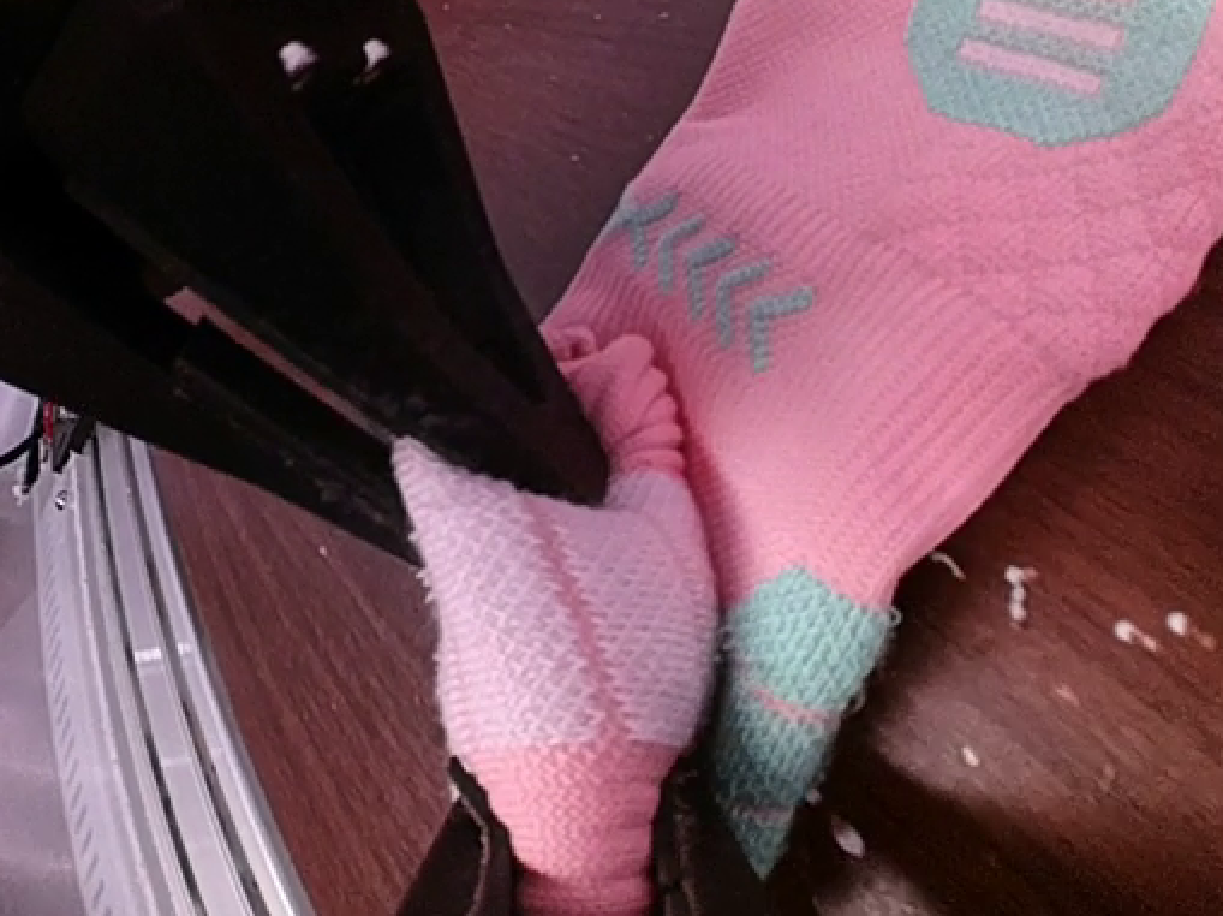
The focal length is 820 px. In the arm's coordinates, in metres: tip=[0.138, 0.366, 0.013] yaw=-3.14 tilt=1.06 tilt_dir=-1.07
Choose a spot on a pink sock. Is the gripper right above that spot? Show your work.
Pink sock: at (964, 145)
Going straight down, the gripper lands at: (633, 790)
Error right in the image ≈ 0.061 m
Error up in the image ≈ 0.068 m
Image right, in the arm's axes = (cos(yaw), sin(yaw)) = (cos(-3.14), sin(-3.14)) = (-1.000, -0.002)
Image up, in the arm's axes = (-sin(yaw), cos(yaw)) = (0.002, -1.000)
Move = error right · image right + error up · image up = 0.061 · (-1.000, -0.002) + 0.068 · (0.002, -1.000) = (-0.061, -0.068) m
Target = tip + move = (0.138, 0.366) + (-0.061, -0.068) = (0.077, 0.298) m
Distance to move = √((-0.061)² + (-0.068)²) = 0.091 m
Lined up (within 0.02 m)? 0.091 ≥ 0.02, so no
